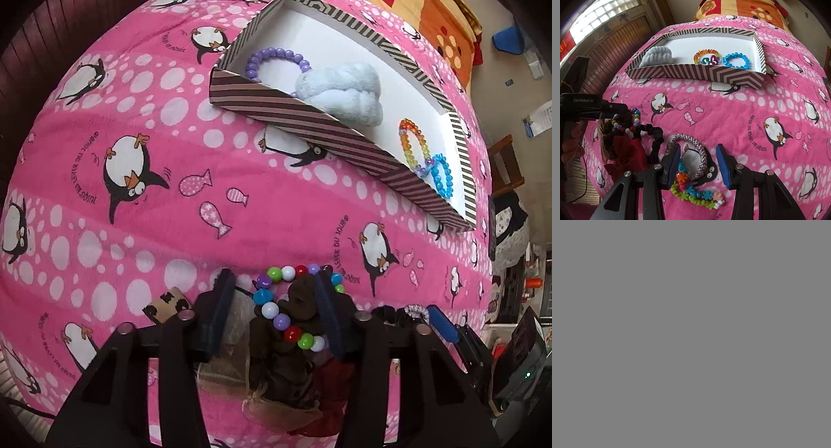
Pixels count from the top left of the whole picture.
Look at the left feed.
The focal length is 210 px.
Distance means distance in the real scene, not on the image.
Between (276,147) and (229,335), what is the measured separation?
0.126 metres

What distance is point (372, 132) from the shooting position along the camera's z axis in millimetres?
175

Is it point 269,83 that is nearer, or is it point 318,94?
point 318,94

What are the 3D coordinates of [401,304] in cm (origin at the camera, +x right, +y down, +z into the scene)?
(12.2, 7.5, 16.6)

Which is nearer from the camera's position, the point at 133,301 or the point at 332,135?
the point at 133,301

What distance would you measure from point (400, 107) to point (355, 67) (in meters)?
0.146

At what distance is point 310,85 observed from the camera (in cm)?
11.8

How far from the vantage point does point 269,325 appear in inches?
4.19

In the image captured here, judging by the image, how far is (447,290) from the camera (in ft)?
0.663

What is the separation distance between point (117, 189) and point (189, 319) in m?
0.090

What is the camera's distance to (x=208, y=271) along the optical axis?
0.384 ft

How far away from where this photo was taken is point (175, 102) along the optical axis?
11.9 centimetres

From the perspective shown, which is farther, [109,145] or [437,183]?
[437,183]

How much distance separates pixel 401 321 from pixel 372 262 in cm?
5.9

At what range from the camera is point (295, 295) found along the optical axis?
115 millimetres

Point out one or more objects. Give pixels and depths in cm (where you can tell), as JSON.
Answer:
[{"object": "brown hair bow", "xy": [293, 347], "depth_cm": 11.1}, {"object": "pink penguin blanket", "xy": [137, 207], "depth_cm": 10.7}, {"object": "multicoloured bead bracelet", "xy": [289, 303]}]

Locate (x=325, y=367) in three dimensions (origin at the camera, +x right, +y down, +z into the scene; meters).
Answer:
(0.034, 0.093, 0.114)

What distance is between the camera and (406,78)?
22.3 centimetres
